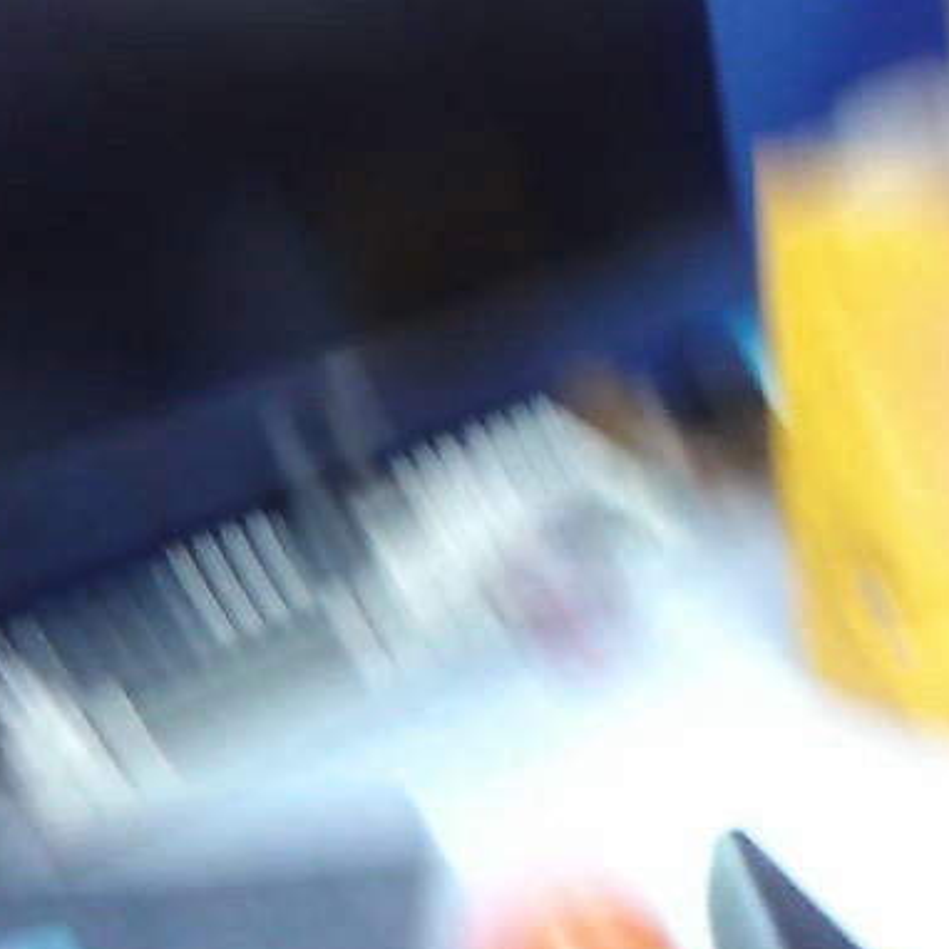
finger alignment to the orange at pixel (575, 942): 0.070 metres to the right, 0.260 metres down
